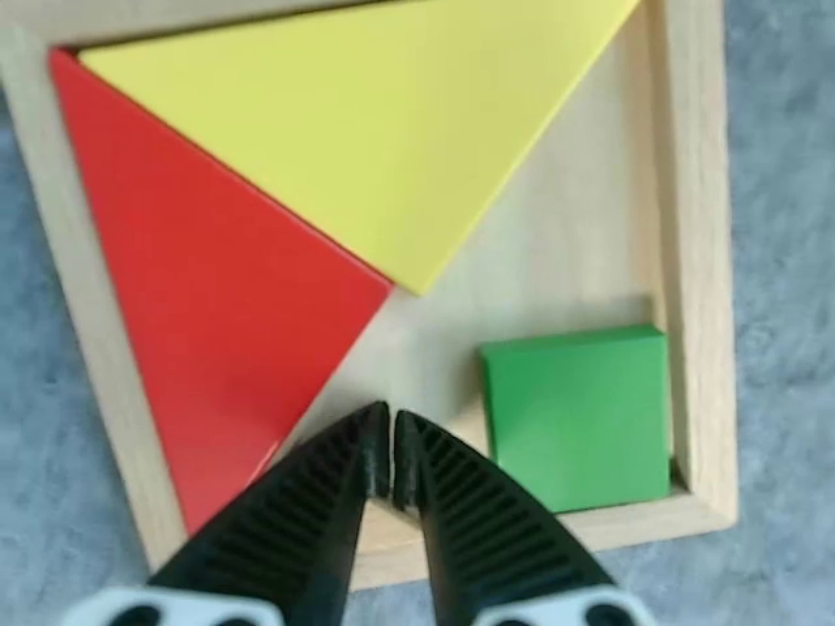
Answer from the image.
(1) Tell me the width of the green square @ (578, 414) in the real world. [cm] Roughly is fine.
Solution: about 4 cm
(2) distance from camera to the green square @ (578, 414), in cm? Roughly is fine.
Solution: about 11 cm
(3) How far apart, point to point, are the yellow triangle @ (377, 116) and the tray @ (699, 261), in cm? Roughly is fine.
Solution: about 6 cm
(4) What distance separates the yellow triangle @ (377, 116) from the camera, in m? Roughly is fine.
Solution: about 0.10 m
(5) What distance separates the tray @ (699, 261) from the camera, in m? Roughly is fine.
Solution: about 0.11 m
